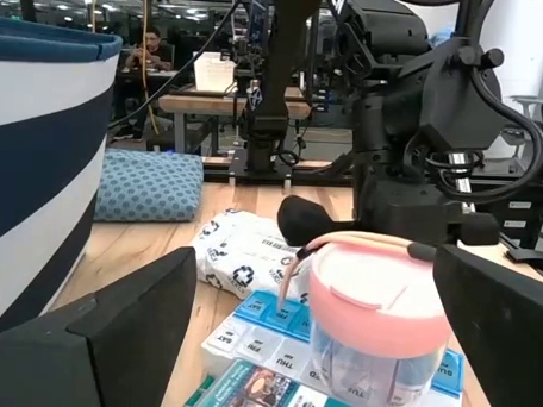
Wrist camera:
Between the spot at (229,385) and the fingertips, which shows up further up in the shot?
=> the fingertips
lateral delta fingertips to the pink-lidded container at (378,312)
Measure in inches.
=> right by 1.6 inches
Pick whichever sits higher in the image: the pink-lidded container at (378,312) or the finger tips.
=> the finger tips
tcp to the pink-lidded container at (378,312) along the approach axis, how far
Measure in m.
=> 0.074 meters
